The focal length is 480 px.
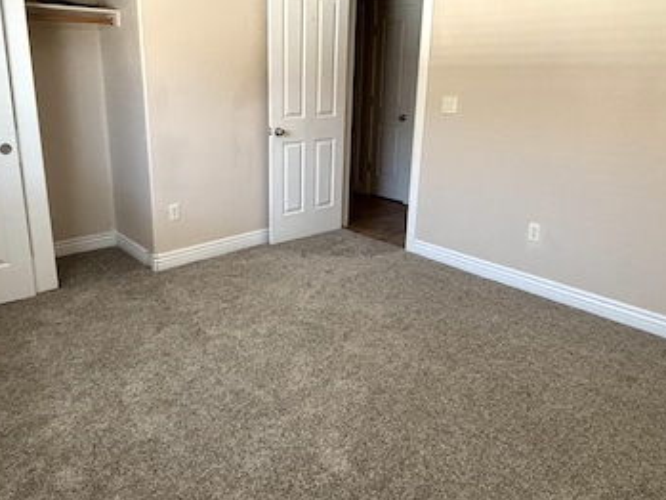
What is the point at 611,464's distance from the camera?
1.82m

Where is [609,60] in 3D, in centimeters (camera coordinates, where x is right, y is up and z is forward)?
(146, 102, 251)

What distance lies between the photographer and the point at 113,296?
9.37ft

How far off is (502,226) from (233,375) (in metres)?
1.97

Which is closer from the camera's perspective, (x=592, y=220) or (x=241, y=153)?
(x=592, y=220)

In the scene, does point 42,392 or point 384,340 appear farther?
point 384,340

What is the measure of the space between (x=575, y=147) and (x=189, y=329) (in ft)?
7.75

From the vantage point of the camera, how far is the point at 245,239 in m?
3.67

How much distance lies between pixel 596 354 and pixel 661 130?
117 cm

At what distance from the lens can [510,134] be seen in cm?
297

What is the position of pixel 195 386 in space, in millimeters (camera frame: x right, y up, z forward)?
(-601, -575, 2119)

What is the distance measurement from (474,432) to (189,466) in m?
1.05

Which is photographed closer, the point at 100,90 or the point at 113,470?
the point at 113,470

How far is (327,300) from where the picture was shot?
115 inches

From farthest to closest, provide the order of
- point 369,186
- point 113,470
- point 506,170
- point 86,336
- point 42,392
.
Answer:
point 369,186 > point 506,170 > point 86,336 > point 42,392 > point 113,470

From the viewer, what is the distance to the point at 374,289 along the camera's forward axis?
309 cm

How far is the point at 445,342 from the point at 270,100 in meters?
2.05

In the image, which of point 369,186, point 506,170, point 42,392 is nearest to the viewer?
point 42,392

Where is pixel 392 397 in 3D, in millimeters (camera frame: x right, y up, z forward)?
(241, -603, 2102)

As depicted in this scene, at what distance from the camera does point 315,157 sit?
3798 mm

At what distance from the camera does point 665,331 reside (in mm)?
2659

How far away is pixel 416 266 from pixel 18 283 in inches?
99.9

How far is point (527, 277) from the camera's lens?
313cm
